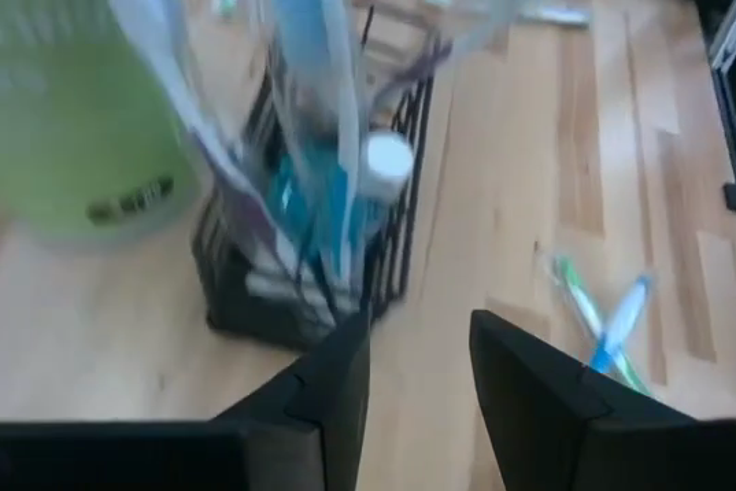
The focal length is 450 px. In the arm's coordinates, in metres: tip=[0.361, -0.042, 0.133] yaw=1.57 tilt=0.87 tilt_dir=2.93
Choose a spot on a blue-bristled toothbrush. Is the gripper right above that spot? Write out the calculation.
Blue-bristled toothbrush: pixel (620, 327)
Spot straight below the gripper: (338, 414)
Error right in the picture ≈ 0.174 m
Error up in the picture ≈ 0.056 m
Picture right, in the arm's axes = (cos(yaw), sin(yaw)) = (cos(1.57), sin(1.57)) = (0.001, 1.000)
Picture up, in the arm's axes = (-sin(yaw), cos(yaw)) = (-1.000, 0.001)
Move = error right × picture right + error up × picture up = 0.174 × (0.001, 1.000) + 0.056 × (-1.000, 0.001) = (-0.056, 0.174) m
Target = tip + move = (0.361, -0.042) + (-0.056, 0.174) = (0.305, 0.132) m
Length of the move = √((-0.056)² + 0.174²) = 0.183 m
Lined up (within 0.02 m)? 0.183 ≥ 0.02, so no
